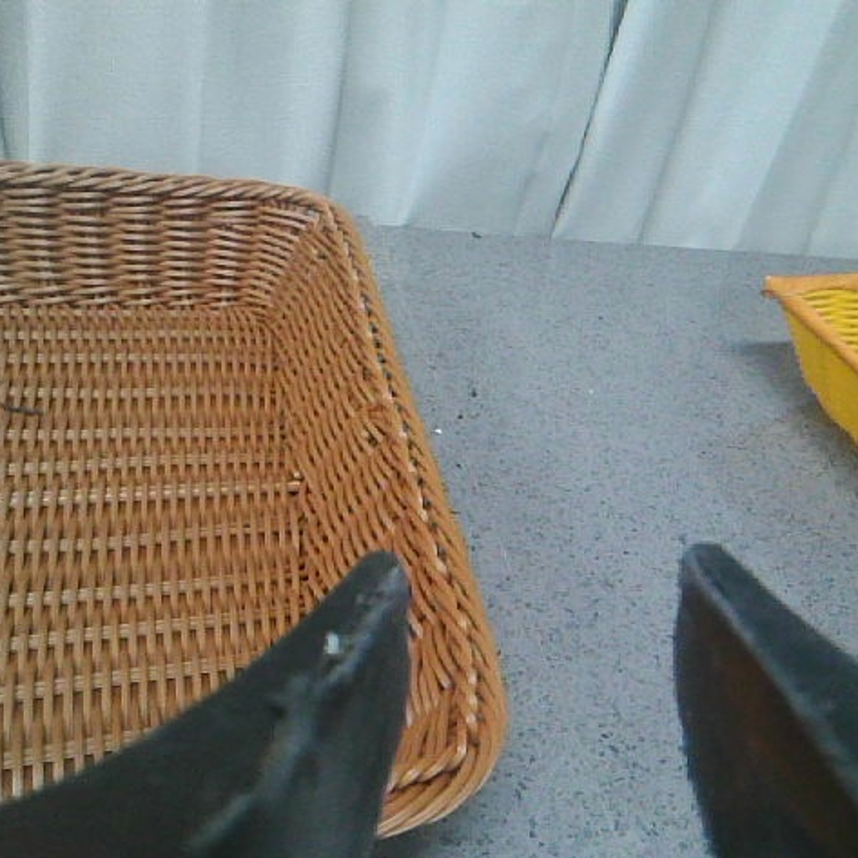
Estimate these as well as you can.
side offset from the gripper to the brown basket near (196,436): 14 centimeters to the left
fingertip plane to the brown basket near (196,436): 25 centimeters
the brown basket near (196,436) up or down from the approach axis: down
